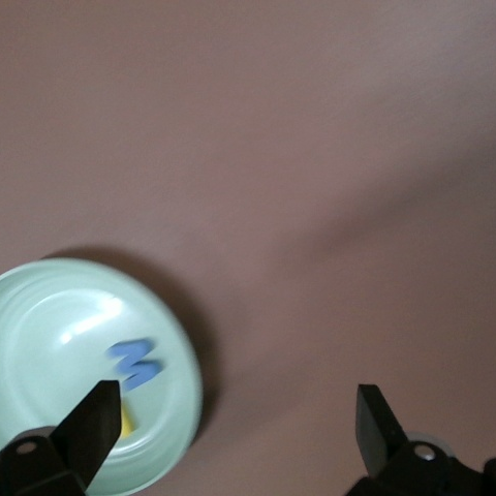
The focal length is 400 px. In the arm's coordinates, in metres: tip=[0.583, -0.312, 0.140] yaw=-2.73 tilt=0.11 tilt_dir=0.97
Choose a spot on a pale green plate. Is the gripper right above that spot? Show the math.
Pale green plate: pixel (14, 342)
Spot straight below the gripper: (269, 305)
Gap right in the picture ~ -0.212 m
Gap up in the picture ~ -0.033 m
Picture right, in the arm's axes = (cos(yaw), sin(yaw)) = (cos(-2.73), sin(-2.73)) = (-0.916, -0.400)
Picture up, in the arm's axes = (-sin(yaw), cos(yaw)) = (0.400, -0.916)
Move = gap right * picture right + gap up * picture up = -0.212 * (-0.916, -0.400) + (-0.033) * (0.400, -0.916) = (0.181, 0.115) m
Target = tip + move = (0.583, -0.312) + (0.181, 0.115) = (0.764, -0.197) m
Length of the move = sqrt(0.181**2 + 0.115**2) = 0.214 m
Lined up (within 0.02 m)? 0.214 >= 0.02, so no
